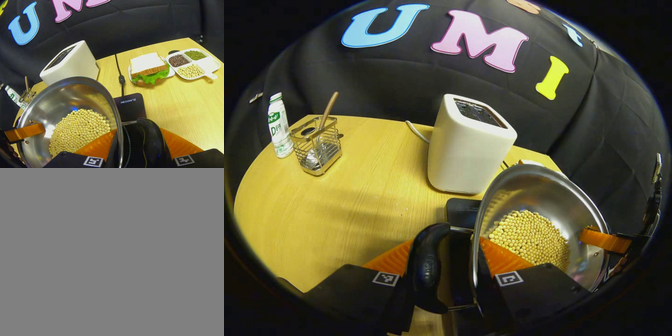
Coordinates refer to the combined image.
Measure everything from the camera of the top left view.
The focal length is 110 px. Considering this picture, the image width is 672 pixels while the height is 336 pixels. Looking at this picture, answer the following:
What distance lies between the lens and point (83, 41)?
15.86 inches

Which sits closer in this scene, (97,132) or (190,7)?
(97,132)

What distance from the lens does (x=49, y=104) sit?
23.5 centimetres

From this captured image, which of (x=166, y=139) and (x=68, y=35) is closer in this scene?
(x=166, y=139)

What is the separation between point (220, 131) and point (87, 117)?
26.5 centimetres

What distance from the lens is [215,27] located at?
1.220 ft

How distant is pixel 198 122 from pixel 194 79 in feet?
0.437

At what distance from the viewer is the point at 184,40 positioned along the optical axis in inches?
15.54

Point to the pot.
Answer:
[66,99]

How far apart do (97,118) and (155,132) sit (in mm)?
121

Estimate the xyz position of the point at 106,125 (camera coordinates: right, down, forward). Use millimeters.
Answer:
(-12, 80, 180)

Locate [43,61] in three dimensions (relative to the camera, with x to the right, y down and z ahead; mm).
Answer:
(-526, -180, 707)

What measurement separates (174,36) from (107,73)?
517 mm

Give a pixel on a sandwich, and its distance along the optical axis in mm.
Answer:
(149, 69), 276 mm

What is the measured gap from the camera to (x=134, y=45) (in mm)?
636

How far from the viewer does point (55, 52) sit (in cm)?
67.3

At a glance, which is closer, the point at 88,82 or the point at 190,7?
the point at 88,82

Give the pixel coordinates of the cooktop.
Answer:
[130, 106]

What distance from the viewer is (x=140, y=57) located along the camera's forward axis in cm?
35.2

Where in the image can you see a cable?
(121,76)

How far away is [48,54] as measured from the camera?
679 millimetres
